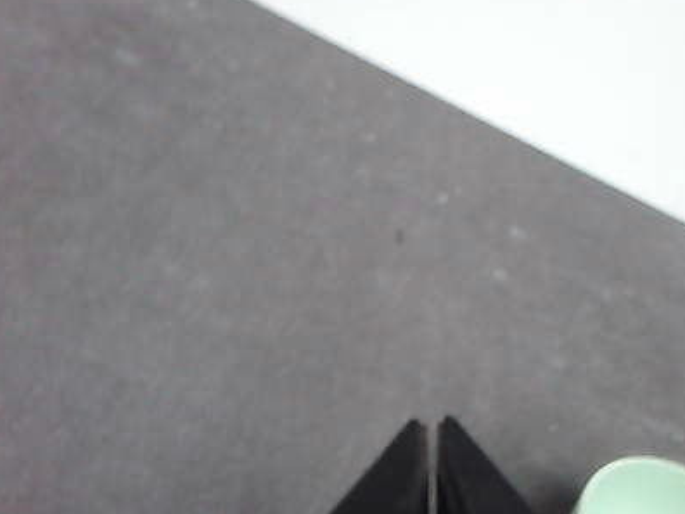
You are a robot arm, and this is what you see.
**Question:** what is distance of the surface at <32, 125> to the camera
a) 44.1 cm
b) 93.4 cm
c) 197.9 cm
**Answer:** a)

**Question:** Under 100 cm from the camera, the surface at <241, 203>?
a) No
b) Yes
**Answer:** b)

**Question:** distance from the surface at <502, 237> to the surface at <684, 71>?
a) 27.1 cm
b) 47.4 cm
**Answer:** a)

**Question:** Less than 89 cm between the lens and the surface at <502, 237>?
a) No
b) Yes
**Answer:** b)

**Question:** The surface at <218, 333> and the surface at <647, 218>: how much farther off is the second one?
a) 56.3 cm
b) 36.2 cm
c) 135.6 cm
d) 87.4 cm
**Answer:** b)

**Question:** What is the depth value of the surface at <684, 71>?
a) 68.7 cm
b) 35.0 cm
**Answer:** a)

